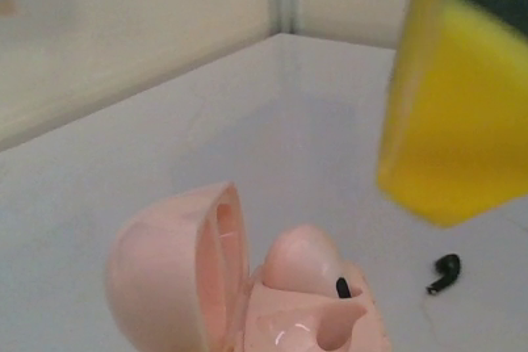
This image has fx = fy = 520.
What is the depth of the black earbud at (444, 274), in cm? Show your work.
Physical size: about 2.6 cm
Edge pixels: (439, 293), (451, 253)
Apparent size = sqrt((451 - 439)^2 + (293 - 253)^2) = 42 px
Depth = focal length * physical size / apparent size = 520 * 2.6 / 42 = 32.2 cm
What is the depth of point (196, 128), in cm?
51.9
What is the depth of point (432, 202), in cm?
9.4
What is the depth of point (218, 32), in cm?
73.0
